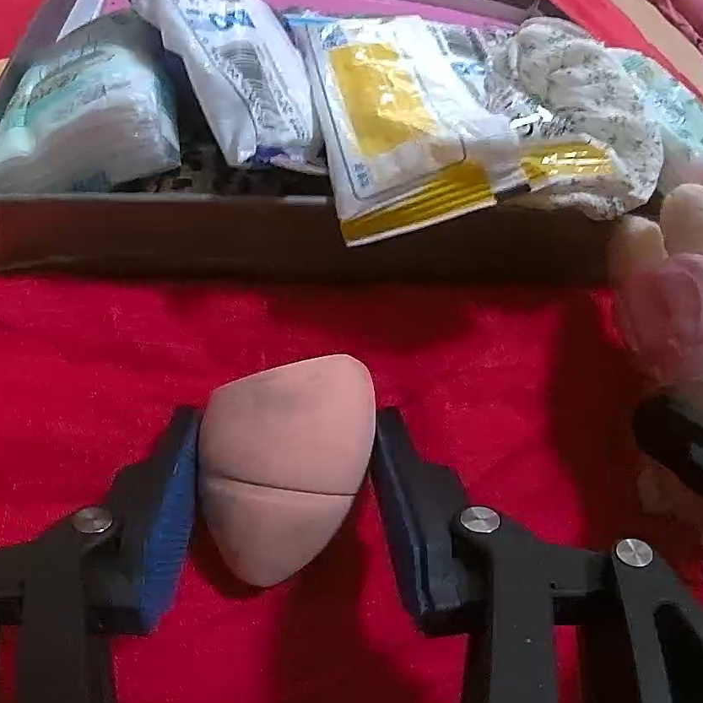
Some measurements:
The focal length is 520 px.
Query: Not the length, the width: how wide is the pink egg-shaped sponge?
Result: about 34 millimetres
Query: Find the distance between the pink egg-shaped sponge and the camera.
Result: about 95 millimetres
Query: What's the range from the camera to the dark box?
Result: about 126 millimetres
